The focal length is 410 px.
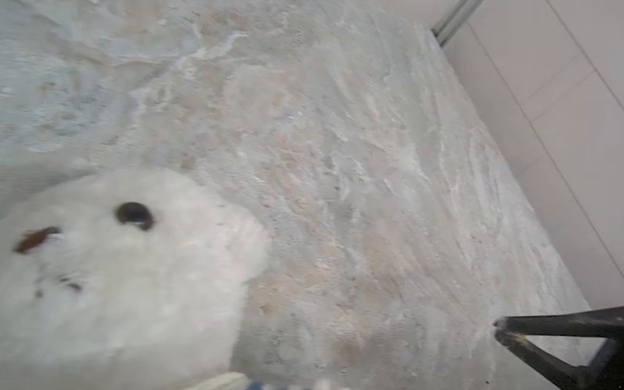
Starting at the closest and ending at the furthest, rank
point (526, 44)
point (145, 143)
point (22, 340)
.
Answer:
point (22, 340) < point (145, 143) < point (526, 44)

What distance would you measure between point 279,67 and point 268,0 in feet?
0.369

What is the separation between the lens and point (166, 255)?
18.2 centimetres

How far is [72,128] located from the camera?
29.9cm

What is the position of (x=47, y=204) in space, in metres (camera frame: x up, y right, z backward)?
(-0.005, -0.102, -0.171)

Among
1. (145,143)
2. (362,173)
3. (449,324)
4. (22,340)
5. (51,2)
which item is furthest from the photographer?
(362,173)

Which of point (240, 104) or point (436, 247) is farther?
point (436, 247)

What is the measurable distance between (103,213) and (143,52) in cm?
23.7

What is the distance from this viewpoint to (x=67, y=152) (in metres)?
0.287

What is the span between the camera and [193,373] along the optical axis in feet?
0.557

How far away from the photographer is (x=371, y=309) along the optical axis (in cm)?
34.7

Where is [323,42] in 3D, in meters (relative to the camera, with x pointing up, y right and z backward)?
(0.180, 0.018, -0.553)

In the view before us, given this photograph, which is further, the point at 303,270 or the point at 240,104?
the point at 240,104

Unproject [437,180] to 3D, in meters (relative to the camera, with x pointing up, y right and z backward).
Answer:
(0.015, 0.165, -0.525)

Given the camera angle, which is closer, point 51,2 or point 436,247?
point 51,2

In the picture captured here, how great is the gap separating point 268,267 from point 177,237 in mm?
133

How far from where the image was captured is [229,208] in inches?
9.08

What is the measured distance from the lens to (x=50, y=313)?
14.5 centimetres

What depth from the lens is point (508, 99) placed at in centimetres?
74.7

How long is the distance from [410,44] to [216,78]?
1.385 feet

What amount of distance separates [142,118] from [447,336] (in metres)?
0.321

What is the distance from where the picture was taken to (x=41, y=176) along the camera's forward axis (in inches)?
10.64

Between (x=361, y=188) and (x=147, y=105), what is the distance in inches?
8.16
